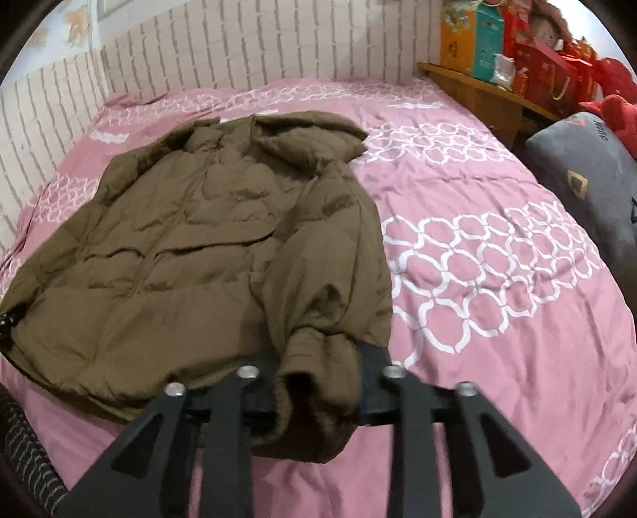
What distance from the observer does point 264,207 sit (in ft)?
1.014

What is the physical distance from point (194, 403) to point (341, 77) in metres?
1.299

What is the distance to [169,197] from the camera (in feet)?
1.071

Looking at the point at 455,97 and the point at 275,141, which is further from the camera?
the point at 455,97

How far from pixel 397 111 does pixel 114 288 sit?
84.7 cm

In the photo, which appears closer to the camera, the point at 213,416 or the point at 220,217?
the point at 213,416

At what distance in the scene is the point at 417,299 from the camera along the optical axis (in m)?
0.240

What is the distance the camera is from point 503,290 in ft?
0.785

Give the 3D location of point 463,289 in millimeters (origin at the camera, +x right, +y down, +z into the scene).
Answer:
(166, 31, 246)

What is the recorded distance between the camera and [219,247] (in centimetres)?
24.9

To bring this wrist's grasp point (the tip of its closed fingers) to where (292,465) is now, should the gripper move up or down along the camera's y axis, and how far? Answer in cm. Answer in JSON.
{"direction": "down", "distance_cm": 12.2}

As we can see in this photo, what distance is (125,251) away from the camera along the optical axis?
0.239m

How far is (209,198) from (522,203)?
562 millimetres

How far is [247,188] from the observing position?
33.9 centimetres

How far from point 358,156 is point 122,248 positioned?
0.435m

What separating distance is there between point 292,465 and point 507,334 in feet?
0.817

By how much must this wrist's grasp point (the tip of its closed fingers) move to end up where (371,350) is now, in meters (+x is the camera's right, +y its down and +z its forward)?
(0.020, -0.001, -0.035)

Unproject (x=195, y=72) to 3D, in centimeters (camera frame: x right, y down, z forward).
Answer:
(-59.3, -91.2, 79.6)

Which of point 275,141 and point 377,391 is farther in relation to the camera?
point 275,141

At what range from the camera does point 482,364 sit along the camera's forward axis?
0.610ft

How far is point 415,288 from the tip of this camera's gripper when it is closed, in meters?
0.158

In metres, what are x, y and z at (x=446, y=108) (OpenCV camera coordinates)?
(0.468, -0.567, 0.683)

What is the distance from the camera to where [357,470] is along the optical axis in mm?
139

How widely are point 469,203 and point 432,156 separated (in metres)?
0.167

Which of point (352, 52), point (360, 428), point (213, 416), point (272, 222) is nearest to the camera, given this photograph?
point (213, 416)

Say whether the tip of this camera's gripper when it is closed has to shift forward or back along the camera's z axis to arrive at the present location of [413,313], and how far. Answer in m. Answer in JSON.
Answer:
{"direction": "forward", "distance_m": 0.100}

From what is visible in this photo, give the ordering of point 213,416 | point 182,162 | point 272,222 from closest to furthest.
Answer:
point 213,416 < point 272,222 < point 182,162
